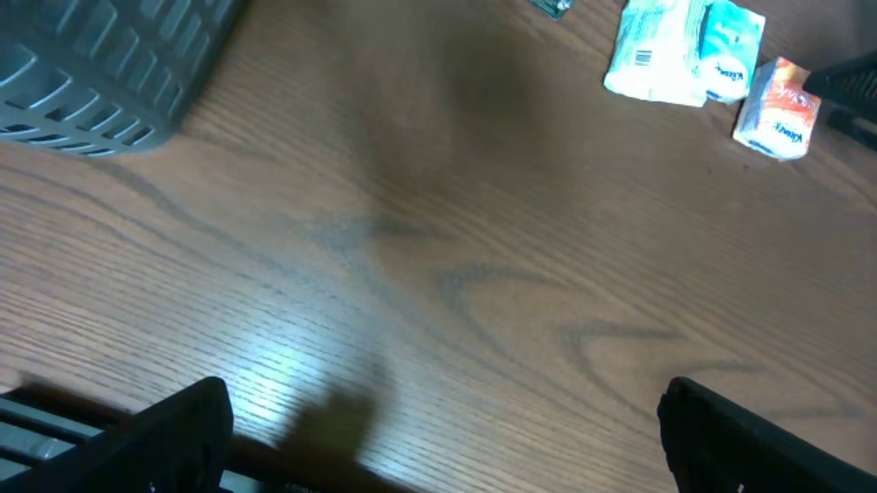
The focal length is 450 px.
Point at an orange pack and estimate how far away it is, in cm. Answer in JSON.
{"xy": [779, 112], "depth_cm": 37.3}
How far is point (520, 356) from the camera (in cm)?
35.0
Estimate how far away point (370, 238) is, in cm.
33.0
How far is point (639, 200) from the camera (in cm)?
37.8
